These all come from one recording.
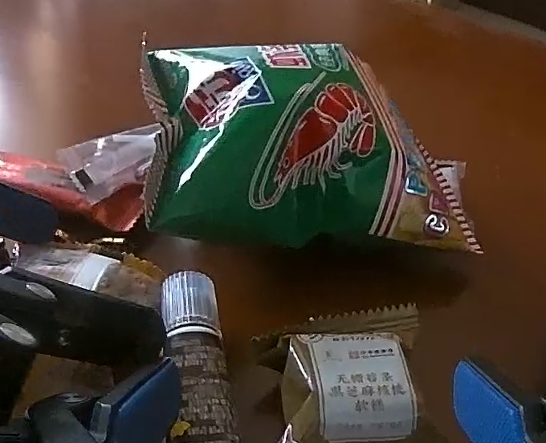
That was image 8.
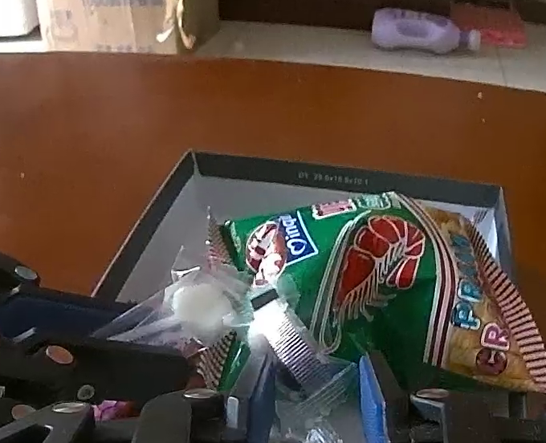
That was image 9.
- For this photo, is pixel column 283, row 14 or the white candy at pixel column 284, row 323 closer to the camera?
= white candy at pixel column 284, row 323
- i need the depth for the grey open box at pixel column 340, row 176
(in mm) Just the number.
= 314
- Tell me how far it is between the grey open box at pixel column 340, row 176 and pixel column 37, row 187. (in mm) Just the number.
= 202
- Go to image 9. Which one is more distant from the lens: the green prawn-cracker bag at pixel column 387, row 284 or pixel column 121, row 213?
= pixel column 121, row 213
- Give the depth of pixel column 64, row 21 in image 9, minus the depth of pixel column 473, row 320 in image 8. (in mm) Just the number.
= 1423
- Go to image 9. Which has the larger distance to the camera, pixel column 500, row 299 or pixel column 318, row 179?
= pixel column 318, row 179
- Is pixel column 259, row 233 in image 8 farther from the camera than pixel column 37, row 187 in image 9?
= No.
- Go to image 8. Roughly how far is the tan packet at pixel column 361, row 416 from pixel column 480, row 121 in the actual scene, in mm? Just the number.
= 230
